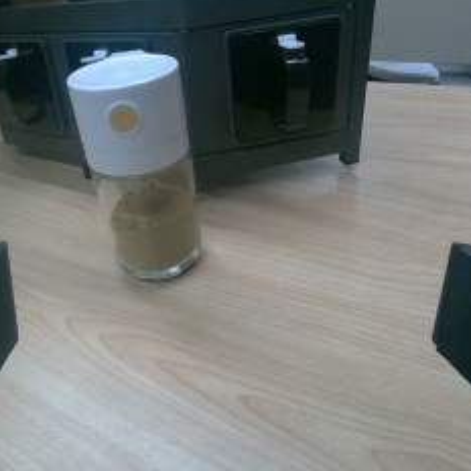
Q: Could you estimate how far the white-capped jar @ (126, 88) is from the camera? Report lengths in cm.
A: 21.4 centimeters.
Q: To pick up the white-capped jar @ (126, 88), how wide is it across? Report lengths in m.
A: 0.054 meters.
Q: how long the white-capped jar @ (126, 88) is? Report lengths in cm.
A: 13.6 centimeters.
